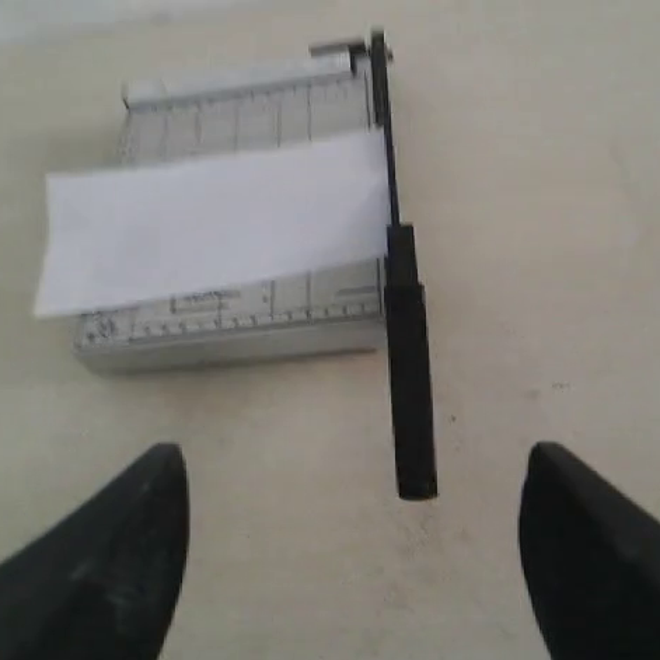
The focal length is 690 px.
Do you know how far the fingertips are from the paper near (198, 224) (cm)? A rough figure will do. Number only.
Answer:
33
